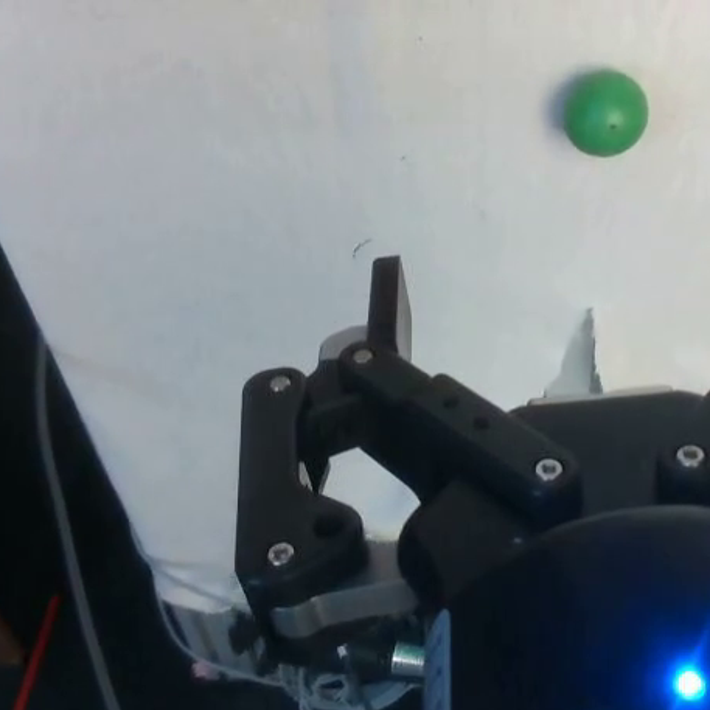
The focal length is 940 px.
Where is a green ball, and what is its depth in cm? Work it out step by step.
Location: (605, 120)
Endpoints: (564, 113), (647, 113)
Apparent size = 647 - 564 = 83 px
Actual size ≈ 4.2 cm
Distance from the camera = focal length · actual size / apparent size = 940 · 4.2 / 83 = 47.6 cm
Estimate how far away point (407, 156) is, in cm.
54.3
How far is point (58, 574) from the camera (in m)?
1.209
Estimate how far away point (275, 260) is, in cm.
59.9
